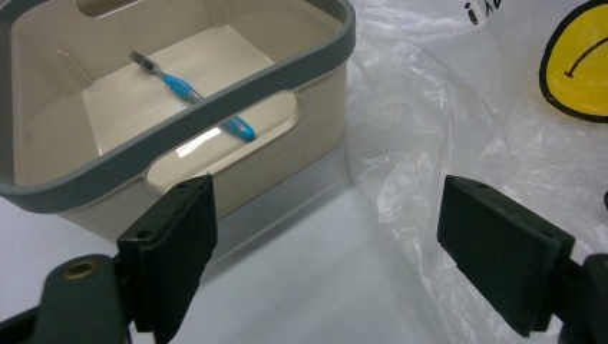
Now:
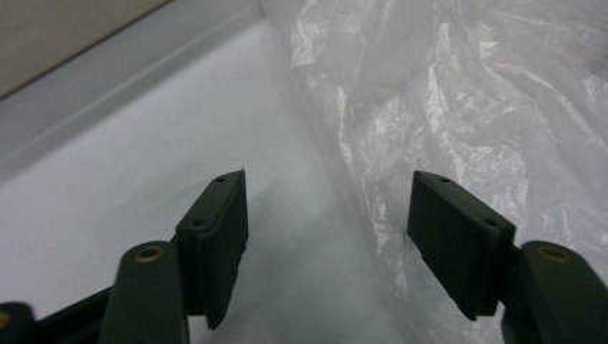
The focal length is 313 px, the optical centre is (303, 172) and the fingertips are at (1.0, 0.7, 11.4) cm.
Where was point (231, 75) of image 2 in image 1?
[333, 225]
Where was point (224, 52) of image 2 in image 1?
[327, 209]
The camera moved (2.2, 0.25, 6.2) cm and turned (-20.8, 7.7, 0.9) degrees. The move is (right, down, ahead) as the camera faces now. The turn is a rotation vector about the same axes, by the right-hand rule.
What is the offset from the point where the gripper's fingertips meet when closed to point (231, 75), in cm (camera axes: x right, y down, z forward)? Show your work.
Same point in image 1: (333, 225)
Lens distortion: small
With the camera's turn undone = (333, 225) rotated by (20.8, -7.7, -0.9) degrees = (290, 110)
Shift in x = 290 − 231 = 59 px
Pixels from centre = 290 − 303 = -13 px
Depth = (focal length × move right − pixels from centre × move ahead) / shift = (313 × 2.2 − (-13) × 6.2) / 59 = (688.6 − (-80.6)) / 59 = 769.2 / 59 = 13.0 cm
Right of the camera = (x − centre x) × depth / focal length = (231 − 303) × 13.0 / 313 = -3.0 cm
Down from the camera = (y − centre y) × depth / focal length = (75 − 172) × 13.0 / 313 = -4.0 cm
From the fingertips = (right, down, depth) − fingertips = (-3.0, -4.0, 13.0) − (1.0, 0.7, 11.4) = (-4.0, -4.7, 1.6) cm
If I closed now, would that point be between the fingertips? no
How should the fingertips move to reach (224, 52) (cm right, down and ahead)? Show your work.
Same point in image 1: (327, 209)
Lens distortion: small
With the camera's turn undone = (327, 209) rotated by (20.8, -7.7, -0.9) degrees = (284, 93)
Shift in x = 284 − 224 = 60 px
Pixels from centre = 284 − 303 = -19 px
Depth = (focal length × move right − pixels from centre × move ahead) / shift = (313 × 2.2 − (-19) × 6.2) / 60 = (688.6 − (-117.8)) / 60 = 806.4 / 60 = 13.4 cm
Right of the camera = (x − centre x) × depth / focal length = (224 − 303) × 13.4 / 313 = -3.4 cm
Down from the camera = (y − centre y) × depth / focal length = (52 − 172) × 13.4 / 313 = -5.1 cm
From the fingertips = (right, down, depth) − fingertips = (-3.4, -5.1, 13.4) − (1.0, 0.7, 11.4) = (-4.4, -5.8, 2.0) cm
If I closed now, would that point be between the fingertips? no
